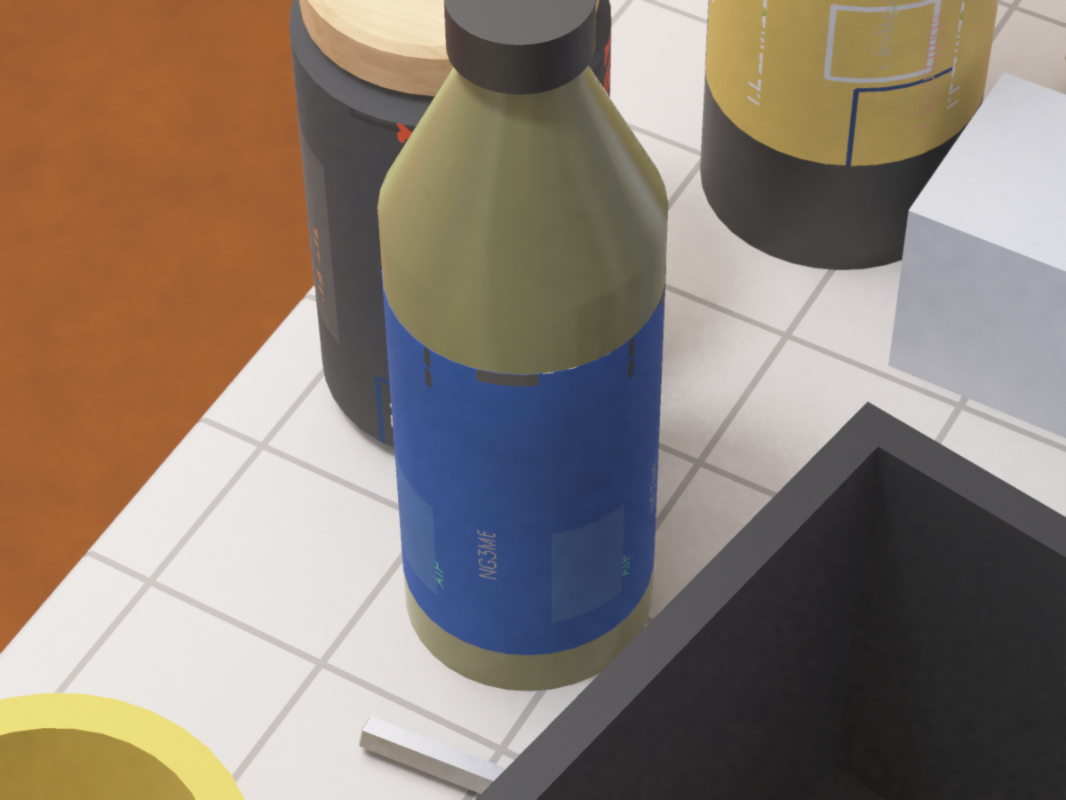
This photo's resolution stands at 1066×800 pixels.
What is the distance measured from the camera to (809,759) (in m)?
0.63

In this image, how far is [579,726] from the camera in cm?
52.0

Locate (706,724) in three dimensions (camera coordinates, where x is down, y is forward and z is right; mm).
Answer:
(66, 564, 35)

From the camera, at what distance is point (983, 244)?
0.69m

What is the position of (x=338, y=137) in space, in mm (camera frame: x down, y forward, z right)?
(-60, 640, -45)

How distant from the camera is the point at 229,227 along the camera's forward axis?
200.5 cm

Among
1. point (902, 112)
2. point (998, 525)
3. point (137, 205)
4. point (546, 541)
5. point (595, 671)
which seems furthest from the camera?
point (137, 205)

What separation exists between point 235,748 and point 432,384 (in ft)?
0.39

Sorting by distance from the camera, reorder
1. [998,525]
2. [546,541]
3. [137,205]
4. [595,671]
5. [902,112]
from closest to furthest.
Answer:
[998,525]
[546,541]
[595,671]
[902,112]
[137,205]

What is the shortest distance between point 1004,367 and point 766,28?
0.11 m

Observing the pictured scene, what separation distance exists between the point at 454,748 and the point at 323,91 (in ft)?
0.52

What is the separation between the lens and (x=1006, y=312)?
0.70m

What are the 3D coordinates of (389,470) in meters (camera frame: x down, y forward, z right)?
(0.018, 0.718, -0.037)

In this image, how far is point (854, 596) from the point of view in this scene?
0.60m

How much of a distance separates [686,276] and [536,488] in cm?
16.3

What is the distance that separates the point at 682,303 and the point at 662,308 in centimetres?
15.2

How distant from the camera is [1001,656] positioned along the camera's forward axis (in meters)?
0.58

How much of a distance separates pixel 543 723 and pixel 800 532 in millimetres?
135

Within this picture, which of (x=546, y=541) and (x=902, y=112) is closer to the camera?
(x=546, y=541)

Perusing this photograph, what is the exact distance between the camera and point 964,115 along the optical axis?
2.421ft

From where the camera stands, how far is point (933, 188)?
70.1 centimetres

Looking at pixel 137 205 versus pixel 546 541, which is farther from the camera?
pixel 137 205

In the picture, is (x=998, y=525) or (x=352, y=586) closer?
(x=998, y=525)
